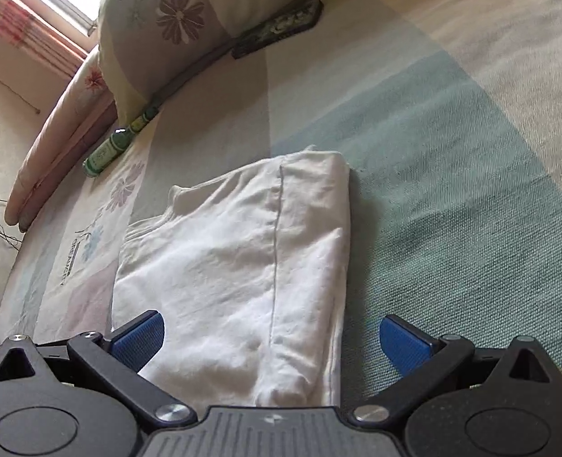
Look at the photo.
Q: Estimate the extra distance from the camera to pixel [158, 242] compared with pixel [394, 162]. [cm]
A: 10.9 cm more distance.
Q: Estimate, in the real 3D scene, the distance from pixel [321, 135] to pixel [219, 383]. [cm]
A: Around 19.0 cm.
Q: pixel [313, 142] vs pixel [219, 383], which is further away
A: It would be pixel [313, 142].
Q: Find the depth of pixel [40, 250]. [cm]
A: Close to 79.8 cm.
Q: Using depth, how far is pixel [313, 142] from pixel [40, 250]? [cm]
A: Just about 91.1 cm.
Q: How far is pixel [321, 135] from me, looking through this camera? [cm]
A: About 25.5 cm.
